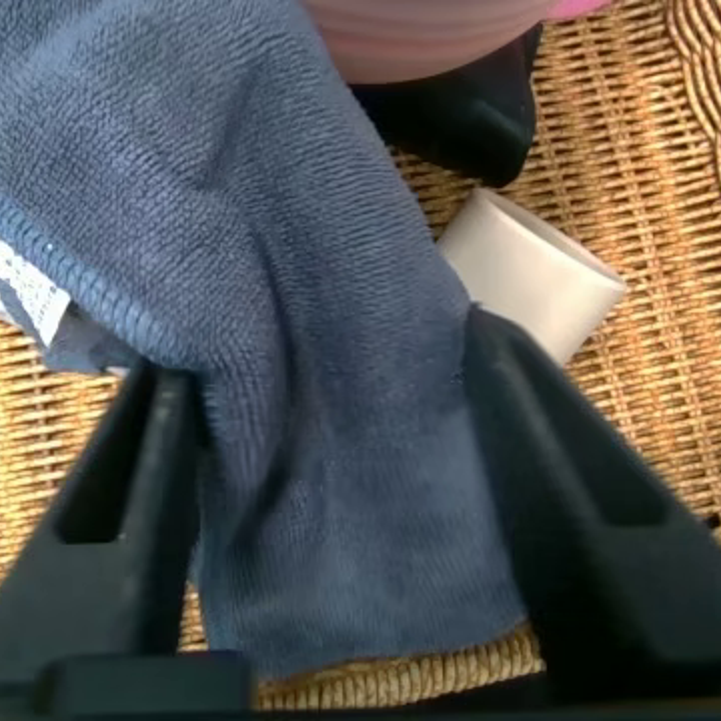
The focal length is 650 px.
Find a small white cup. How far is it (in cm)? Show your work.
Position in the image: (533, 277)
Edges: (455, 219), (598, 325)
Size in pixels = sqrt((598 - 455)**2 + (325 - 219)**2) = 178 px
Physical size ~ 5.4 cm
Depth = focal length * physical size / size in pixels = 650 * 5.4 / 178 = 19.7 cm
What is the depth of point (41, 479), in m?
0.216
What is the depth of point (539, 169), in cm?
25.1
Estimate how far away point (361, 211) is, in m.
0.120
